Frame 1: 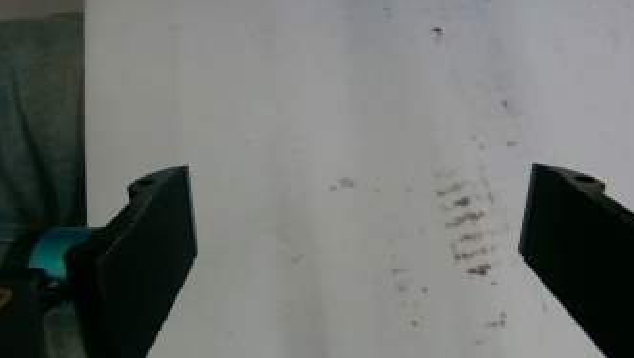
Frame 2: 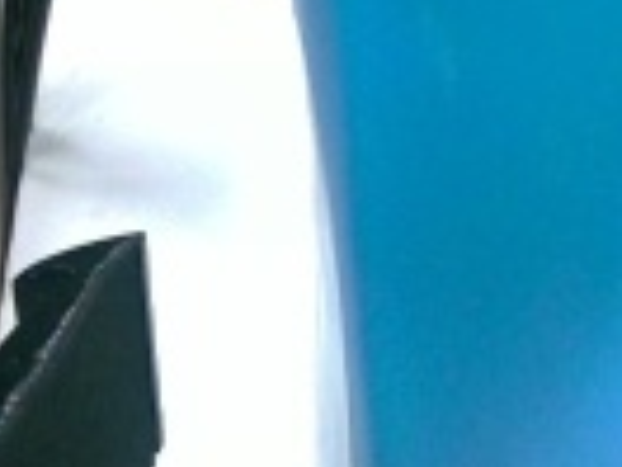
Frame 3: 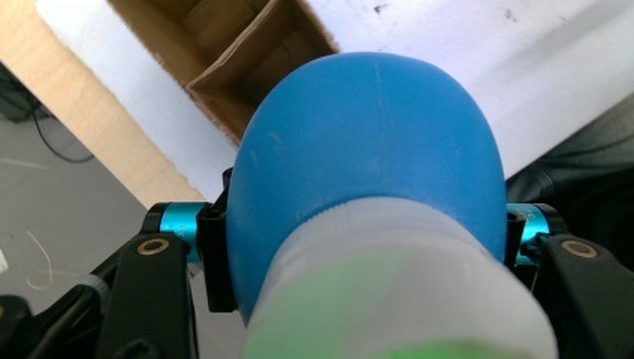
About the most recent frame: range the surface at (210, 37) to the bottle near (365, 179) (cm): 35.3
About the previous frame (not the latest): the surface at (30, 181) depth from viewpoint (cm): 42.2
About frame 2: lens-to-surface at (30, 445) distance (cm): 8.9
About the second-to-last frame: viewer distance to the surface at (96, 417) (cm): 10.9
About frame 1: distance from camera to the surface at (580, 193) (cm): 8.3
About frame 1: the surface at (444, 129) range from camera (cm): 29.9
